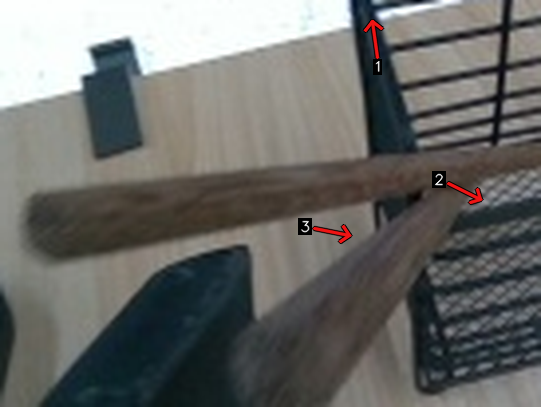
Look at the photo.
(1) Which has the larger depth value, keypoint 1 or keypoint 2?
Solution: For keypoint 1 versus keypoint 2, the deeper object is keypoint 2.
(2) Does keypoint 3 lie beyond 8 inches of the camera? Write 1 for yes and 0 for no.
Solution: 1
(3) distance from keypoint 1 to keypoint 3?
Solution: The segment joining keypoint 1 and keypoint 3 has a length of 5.8 inches.
